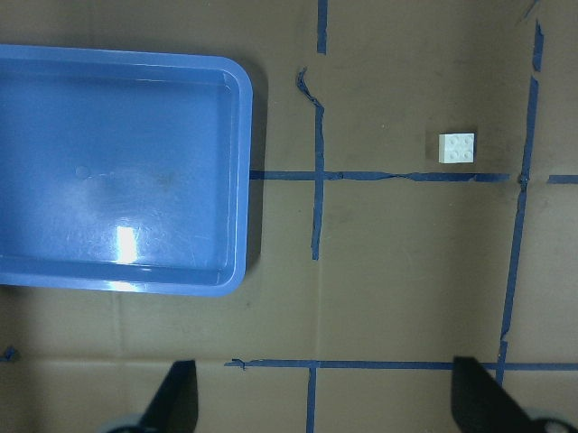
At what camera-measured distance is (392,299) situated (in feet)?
1.685

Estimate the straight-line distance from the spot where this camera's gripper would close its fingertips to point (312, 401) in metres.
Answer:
0.423

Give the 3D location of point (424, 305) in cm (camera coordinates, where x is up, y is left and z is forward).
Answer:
(-11.3, -16.1, 51.5)

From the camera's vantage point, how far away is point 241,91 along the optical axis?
0.438 metres

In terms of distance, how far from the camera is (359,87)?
0.467m

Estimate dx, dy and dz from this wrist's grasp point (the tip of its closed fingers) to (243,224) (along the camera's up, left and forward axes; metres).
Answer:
(0.048, 0.068, 0.305)

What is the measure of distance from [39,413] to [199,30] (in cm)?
52.8

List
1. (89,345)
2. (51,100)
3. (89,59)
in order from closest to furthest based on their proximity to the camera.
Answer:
(89,59) → (51,100) → (89,345)

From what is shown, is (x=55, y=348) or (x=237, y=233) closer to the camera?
(x=237, y=233)

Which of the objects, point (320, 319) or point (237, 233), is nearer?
point (237, 233)

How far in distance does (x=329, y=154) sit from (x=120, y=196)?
24.9 centimetres

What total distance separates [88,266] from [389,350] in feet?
1.259

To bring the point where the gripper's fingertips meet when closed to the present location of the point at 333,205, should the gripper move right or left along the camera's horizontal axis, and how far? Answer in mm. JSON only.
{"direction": "right", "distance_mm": 36}

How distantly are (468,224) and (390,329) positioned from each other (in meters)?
0.160

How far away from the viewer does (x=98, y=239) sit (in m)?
0.501

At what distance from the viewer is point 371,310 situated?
0.517 meters

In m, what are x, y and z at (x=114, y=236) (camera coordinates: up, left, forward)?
(-0.028, 0.216, 0.500)

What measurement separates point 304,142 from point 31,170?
321 millimetres

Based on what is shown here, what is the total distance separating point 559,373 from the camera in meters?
0.533

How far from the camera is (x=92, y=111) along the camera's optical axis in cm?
47.3

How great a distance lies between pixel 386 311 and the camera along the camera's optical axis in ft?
1.696

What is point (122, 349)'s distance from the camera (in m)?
0.528

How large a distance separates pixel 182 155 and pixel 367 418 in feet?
1.337

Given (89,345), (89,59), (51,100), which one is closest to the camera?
(89,59)

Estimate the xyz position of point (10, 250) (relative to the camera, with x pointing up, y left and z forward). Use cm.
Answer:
(-4.4, 34.5, 50.5)

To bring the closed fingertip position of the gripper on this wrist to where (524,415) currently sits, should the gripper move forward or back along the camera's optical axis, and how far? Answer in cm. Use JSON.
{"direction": "back", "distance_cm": 4.7}

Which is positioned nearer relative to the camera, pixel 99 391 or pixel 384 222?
pixel 384 222
